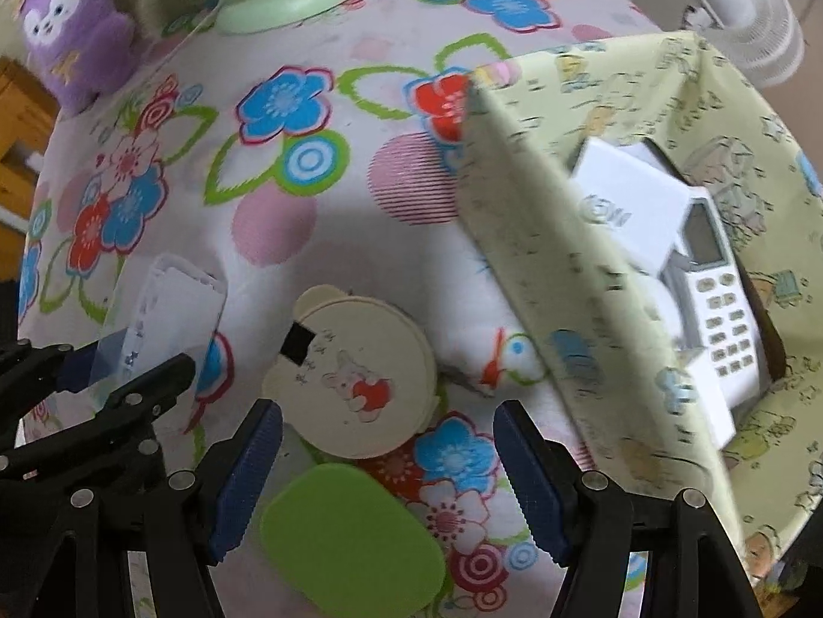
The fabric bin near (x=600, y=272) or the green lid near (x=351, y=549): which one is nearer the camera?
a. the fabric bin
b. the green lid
a
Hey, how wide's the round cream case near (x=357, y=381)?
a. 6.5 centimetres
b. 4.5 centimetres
a
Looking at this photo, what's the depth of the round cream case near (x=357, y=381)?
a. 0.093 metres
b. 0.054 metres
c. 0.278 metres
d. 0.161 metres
d
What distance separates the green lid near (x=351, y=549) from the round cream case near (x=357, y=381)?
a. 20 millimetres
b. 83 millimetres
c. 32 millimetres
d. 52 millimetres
b
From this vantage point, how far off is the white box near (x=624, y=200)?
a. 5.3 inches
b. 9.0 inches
a
